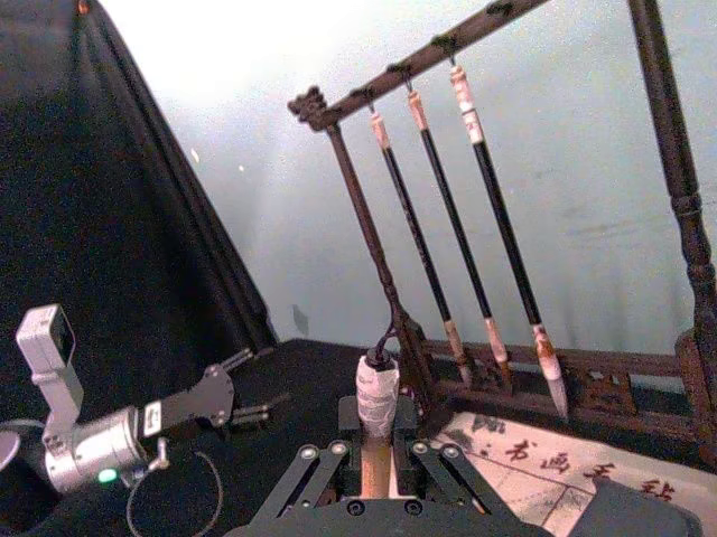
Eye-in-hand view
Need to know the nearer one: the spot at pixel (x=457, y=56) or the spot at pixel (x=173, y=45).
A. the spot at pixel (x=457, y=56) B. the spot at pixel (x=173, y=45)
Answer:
A
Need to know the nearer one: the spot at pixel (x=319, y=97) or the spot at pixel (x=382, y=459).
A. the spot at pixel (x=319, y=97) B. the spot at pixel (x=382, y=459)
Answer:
B
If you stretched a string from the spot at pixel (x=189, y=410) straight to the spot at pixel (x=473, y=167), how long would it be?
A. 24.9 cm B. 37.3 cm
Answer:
B
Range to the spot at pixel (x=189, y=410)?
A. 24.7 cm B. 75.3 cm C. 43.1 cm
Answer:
C
